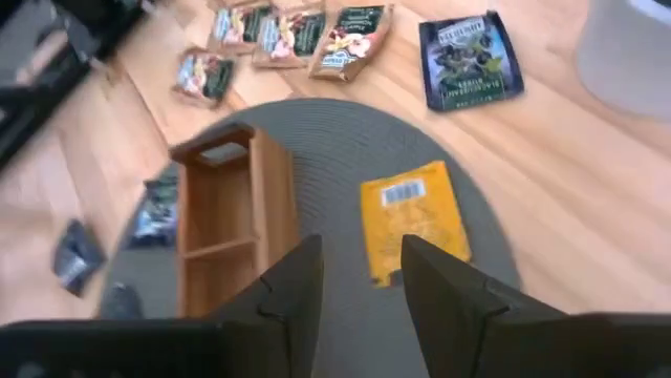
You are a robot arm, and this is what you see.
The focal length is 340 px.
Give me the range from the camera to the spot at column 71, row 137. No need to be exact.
45 cm
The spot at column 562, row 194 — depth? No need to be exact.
21 cm
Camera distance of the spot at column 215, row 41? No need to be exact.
37 cm
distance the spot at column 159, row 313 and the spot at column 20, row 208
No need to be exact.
32 cm
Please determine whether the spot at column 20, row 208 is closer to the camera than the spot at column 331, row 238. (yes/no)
no
